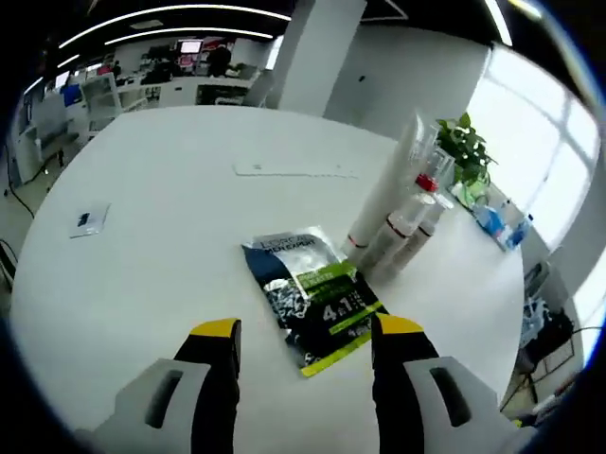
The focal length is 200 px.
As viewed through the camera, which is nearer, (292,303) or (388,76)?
(292,303)

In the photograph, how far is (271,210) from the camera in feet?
0.902

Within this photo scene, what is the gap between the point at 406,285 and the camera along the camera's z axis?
24.4cm

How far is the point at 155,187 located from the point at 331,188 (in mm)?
307

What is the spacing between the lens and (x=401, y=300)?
0.222 meters

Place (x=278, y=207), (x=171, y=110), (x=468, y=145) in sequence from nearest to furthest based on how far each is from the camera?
(x=278, y=207), (x=171, y=110), (x=468, y=145)

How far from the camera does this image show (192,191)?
0.837 ft

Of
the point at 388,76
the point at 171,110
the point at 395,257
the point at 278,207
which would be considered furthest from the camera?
the point at 388,76

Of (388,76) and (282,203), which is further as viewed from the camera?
(388,76)

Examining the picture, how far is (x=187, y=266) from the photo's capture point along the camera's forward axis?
17.5cm

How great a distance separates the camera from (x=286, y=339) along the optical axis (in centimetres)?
15.2

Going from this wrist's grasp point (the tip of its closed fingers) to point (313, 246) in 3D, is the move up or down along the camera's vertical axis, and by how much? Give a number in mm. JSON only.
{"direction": "up", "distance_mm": 27}

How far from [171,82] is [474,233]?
96.66 inches

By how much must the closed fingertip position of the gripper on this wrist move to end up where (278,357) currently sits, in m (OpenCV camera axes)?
(-0.021, 0.059, 0.017)

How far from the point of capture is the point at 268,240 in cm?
23.0

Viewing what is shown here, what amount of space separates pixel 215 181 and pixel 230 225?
0.104 metres

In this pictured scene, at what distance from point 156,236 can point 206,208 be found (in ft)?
0.257

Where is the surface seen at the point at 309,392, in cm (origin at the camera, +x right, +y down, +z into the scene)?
(0.2, 13.6, 12.3)

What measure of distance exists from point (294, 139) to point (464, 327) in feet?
1.913

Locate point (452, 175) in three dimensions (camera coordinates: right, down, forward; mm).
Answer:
(640, -228, 695)

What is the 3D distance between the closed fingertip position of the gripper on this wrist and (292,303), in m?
0.059

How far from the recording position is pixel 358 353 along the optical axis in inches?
6.31

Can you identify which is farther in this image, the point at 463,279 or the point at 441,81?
the point at 441,81

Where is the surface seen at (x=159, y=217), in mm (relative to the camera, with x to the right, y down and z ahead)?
(-185, -13, 204)

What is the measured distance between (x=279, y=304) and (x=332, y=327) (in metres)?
0.055

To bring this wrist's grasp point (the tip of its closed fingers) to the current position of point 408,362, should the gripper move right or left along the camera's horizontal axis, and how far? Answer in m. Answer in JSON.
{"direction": "right", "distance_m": 0.040}

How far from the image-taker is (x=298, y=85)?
6.873 feet
